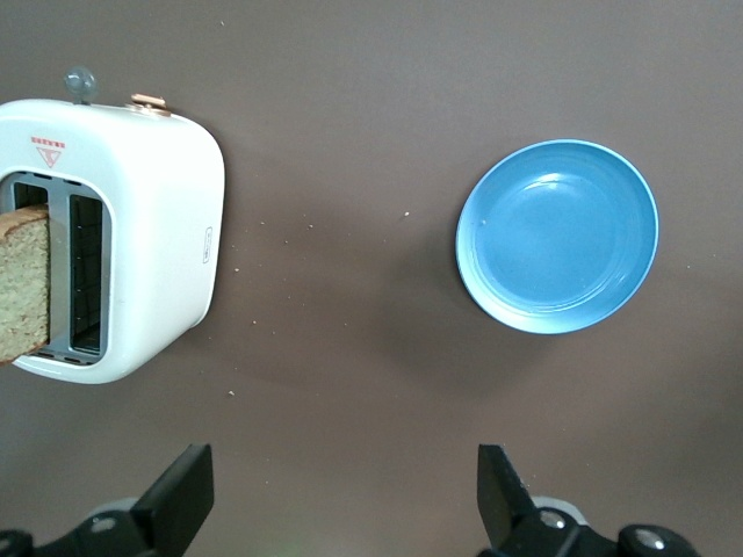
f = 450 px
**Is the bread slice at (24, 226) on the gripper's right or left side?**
Left

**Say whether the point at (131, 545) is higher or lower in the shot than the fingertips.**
Lower

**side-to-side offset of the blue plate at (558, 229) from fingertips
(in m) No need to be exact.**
0.20 metres right

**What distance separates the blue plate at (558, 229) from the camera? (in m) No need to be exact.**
0.46 metres

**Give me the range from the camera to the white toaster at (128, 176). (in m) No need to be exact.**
0.32 metres

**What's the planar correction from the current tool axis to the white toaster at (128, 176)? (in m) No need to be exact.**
0.17 metres left, then 0.12 metres up

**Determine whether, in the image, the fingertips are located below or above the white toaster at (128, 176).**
Below

